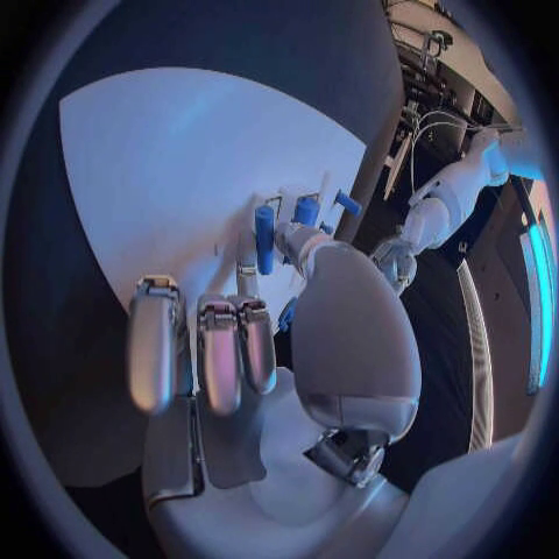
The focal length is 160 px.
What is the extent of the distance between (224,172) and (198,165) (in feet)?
0.06

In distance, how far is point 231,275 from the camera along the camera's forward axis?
146mm

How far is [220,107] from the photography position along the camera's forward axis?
0.214 ft

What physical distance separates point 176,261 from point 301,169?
0.419 feet

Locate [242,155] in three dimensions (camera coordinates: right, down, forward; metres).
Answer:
(-0.021, -0.065, 0.091)

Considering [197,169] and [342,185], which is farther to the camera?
[342,185]

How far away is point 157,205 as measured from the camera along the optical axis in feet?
0.22

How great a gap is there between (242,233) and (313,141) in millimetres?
102

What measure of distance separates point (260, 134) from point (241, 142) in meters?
0.02

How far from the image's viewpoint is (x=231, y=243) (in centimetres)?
12.6

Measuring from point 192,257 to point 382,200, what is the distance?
6.323 ft

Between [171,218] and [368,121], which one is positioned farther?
[368,121]

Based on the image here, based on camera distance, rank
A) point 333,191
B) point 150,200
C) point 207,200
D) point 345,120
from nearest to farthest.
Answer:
point 150,200 < point 207,200 < point 345,120 < point 333,191

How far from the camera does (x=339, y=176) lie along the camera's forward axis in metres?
0.21

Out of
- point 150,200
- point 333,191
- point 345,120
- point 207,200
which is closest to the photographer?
point 150,200

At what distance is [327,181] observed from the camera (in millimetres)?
190

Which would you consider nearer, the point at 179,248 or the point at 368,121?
the point at 179,248

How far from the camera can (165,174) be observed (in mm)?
64

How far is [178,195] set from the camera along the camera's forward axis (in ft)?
0.24

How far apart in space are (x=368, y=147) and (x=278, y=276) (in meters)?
0.30

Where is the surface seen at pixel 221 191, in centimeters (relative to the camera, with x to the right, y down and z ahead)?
(-3.5, -4.6, 9.4)

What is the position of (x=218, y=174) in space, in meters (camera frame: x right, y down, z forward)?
(-0.035, -0.052, 0.086)

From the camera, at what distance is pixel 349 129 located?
171 mm
